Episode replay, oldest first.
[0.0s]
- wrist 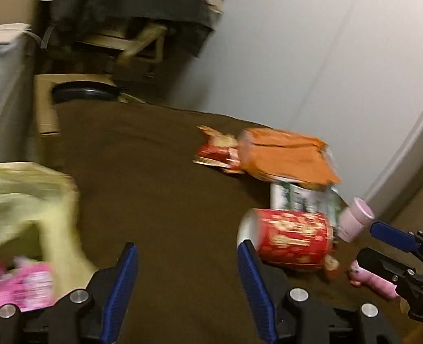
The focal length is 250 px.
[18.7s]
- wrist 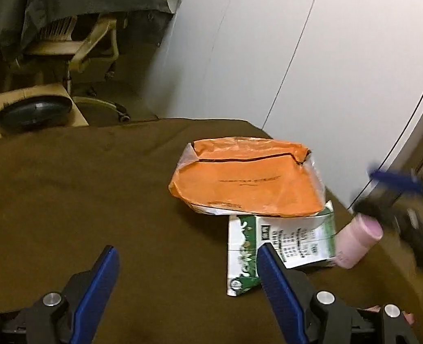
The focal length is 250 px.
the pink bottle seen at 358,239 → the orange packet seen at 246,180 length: 176mm.
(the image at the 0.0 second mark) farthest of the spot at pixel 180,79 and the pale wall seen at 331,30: The spot at pixel 180,79.
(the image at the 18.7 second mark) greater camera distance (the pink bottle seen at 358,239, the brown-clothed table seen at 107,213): The pink bottle.
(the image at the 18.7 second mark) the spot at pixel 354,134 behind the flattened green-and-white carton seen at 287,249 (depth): 327mm.
